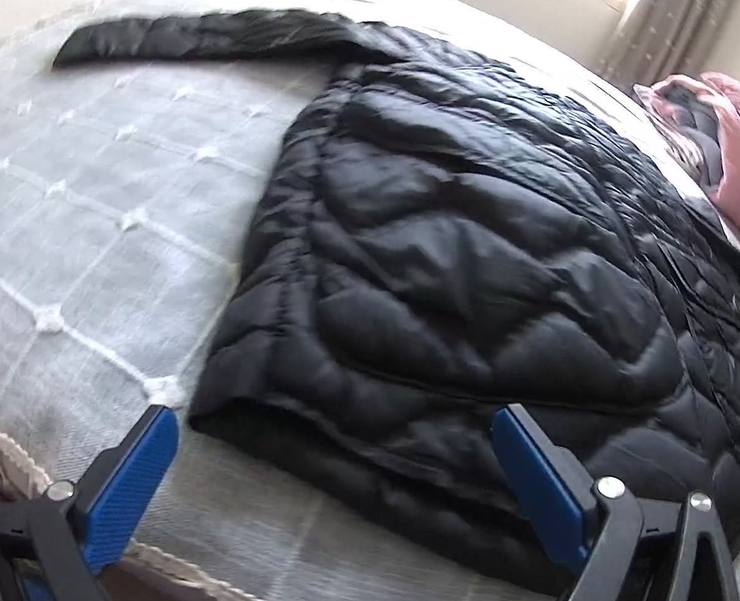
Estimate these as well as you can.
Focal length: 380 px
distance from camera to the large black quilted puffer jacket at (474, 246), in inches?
6.9in.
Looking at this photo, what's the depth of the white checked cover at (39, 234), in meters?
0.154m.
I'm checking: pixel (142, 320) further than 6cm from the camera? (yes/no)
Yes.
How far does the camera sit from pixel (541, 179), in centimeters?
22.6cm.
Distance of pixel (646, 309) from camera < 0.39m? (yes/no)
Yes.
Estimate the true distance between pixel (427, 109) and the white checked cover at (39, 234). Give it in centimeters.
26.9cm.
